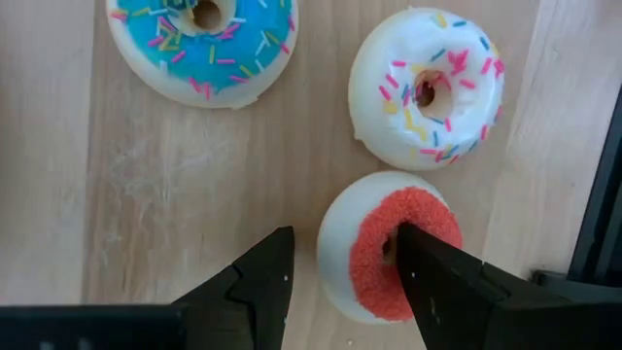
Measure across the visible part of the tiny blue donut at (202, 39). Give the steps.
True size ≈ 4.8 cm
Opposite edges: (121, 54), (291, 54)
Apparent size = 291 - 121 = 170 px
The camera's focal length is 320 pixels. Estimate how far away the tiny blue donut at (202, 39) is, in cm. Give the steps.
Depth = focal length × true size / apparent size = 320 × 4.8 / 170 = 9.0 cm
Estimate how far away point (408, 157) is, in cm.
10.2
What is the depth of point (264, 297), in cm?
6.7
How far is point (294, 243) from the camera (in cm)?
10.9
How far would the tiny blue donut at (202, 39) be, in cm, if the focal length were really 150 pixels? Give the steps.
Depth = focal length × true size / apparent size = 150 × 4.8 / 170 = 4.2 cm
